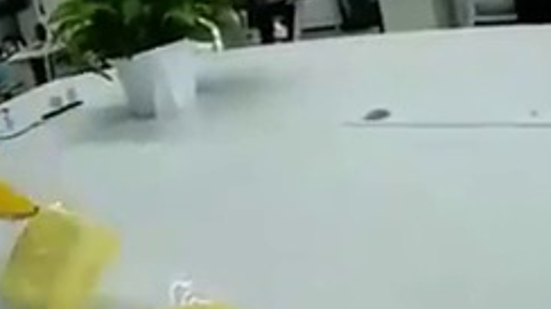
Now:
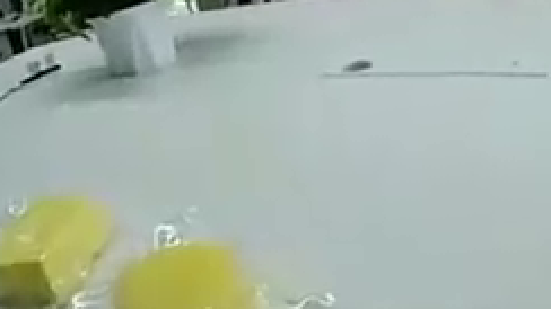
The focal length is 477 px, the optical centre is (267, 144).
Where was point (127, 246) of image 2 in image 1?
[143, 296]
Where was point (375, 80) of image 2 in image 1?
[394, 129]
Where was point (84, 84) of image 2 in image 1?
[105, 123]
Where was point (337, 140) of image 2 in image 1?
[355, 194]
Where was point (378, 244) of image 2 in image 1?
[391, 304]
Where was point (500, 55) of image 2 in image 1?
[520, 102]
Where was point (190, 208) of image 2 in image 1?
[207, 260]
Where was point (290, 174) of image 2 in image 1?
[307, 228]
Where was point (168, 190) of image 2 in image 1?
[185, 240]
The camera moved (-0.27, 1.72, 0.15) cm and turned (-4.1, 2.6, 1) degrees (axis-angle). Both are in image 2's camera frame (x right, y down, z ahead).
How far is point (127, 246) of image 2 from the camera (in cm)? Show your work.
Match in image 1: (143, 296)
Lens distortion: too large to triangulate
Depth by eye ≈ 36.4 cm
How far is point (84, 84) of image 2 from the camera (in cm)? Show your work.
Match in image 1: (105, 123)
Lens distortion: too large to triangulate
Depth by eye ≈ 91.1 cm
